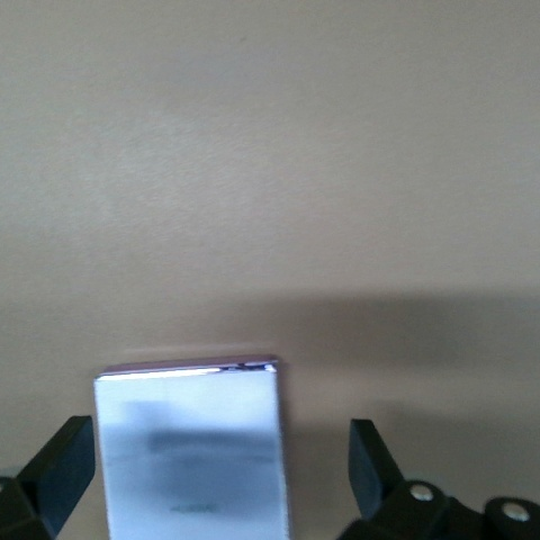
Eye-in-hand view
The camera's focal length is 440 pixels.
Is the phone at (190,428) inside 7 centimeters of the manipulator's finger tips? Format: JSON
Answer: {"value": true}
